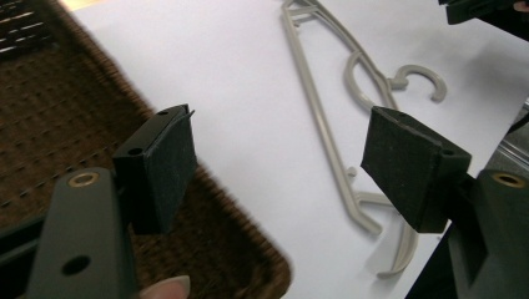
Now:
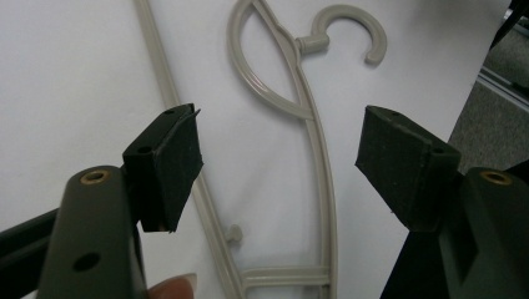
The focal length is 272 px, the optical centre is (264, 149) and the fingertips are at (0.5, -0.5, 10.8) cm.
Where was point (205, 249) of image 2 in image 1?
[330, 179]
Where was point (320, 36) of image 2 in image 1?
[402, 79]
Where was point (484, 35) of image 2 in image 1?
[516, 98]
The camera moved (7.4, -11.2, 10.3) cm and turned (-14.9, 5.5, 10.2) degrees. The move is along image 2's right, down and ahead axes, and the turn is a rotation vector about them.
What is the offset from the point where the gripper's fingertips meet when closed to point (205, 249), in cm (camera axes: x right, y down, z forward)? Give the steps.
Same point in image 1: (330, 179)
Lens distortion: small
Corrected for the turn = (330, 179) rotated by (14.9, -5.5, -10.2) degrees = (301, 98)
Disparity in y = 98 - 249 = -151 px
Pixels from centre = 98 - 149 = -51 px
Depth = (focal length * move down - pixels from centre * move ahead) / disparity = (272 * (-11.2) - (-51) * 10.3) / (-151) = (-3046.4 - (-525.3)) / (-151) = -2521.1 / (-151) = 16.7 cm
Right of the camera = (x - centre x) * depth / focal length = (205 - 264) * 16.7 / 272 = -3.6 cm
Down from the camera = (y - centre y) * depth / focal length = (249 - 149) * 16.7 / 272 = 6.1 cm
Offset = (right, down, depth) - fingertips = (-3.6, 6.1, 16.7) - (0.5, -0.5, 10.8) = (-4.1, 6.6, 5.9) cm
Would closing now pinch that exact spot? no
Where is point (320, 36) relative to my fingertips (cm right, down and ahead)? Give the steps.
Same point in image 1: (402, 79)
Lens distortion: small
Corrected for the turn = (402, 79) rotated by (14.9, -5.5, -10.2) degrees = (363, -23)
Disparity in y = -23 - 36 = -59 px
Pixels from centre = -23 - 149 = -172 px
Depth = (focal length * move down - pixels from centre * move ahead) / disparity = (272 * (-11.2) - (-172) * 10.3) / (-59) = (-3046.4 - (-1771.6)) / (-59) = -1274.8 / (-59) = 21.6 cm
Right of the camera = (x - centre x) * depth / focal length = (320 - 264) * 21.6 / 272 = 4.4 cm
Down from the camera = (y - centre y) * depth / focal length = (36 - 149) * 21.6 / 272 = -9.0 cm
Offset = (right, down, depth) - fingertips = (4.4, -9.0, 21.6) - (0.5, -0.5, 10.8) = (3.9, -8.5, 10.8) cm
Would closing now pinch that exact spot? no
